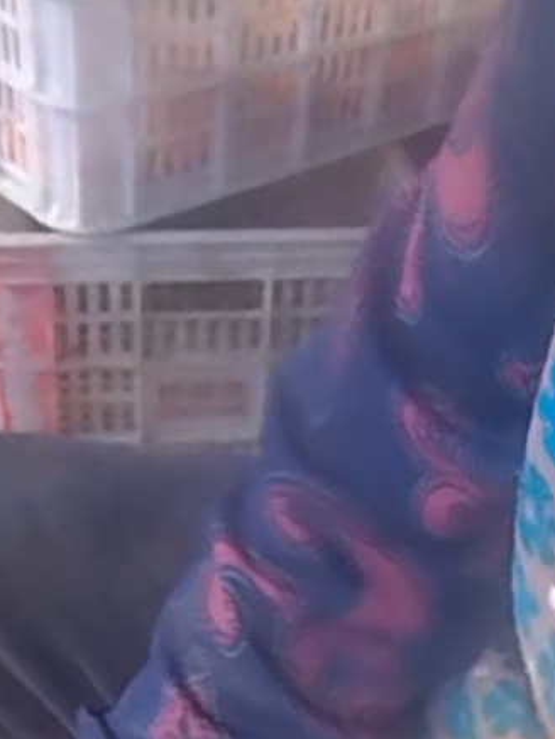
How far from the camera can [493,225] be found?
0.254m

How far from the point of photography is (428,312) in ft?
0.967

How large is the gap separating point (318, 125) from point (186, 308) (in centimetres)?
18.8

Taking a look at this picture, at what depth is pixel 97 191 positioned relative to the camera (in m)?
0.802

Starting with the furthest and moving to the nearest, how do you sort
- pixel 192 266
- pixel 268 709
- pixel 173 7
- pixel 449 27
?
pixel 449 27, pixel 192 266, pixel 173 7, pixel 268 709

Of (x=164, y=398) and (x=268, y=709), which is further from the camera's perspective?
(x=164, y=398)

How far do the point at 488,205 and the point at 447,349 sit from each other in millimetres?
50

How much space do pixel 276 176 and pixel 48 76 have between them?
0.219 m

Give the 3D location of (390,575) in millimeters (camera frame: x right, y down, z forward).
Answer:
(32, 59, 332)

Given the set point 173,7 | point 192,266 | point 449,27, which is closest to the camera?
point 173,7

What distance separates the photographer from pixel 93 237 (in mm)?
818

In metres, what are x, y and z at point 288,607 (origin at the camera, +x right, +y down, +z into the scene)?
(0.003, 0.068, 0.333)

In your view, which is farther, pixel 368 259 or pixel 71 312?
pixel 71 312

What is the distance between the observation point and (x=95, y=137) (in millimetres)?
780

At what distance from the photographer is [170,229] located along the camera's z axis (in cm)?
85.4

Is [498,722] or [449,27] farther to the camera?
[449,27]

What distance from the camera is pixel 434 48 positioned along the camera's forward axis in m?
0.953

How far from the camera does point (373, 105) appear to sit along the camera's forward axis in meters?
0.944

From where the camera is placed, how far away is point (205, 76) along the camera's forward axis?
827 mm

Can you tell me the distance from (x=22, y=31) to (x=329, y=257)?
277 mm

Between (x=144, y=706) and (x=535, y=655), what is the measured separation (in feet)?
0.458

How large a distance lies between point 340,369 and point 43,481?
15.3cm

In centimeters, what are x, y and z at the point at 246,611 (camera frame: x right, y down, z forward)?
(-0.9, 7.0, 33.7)
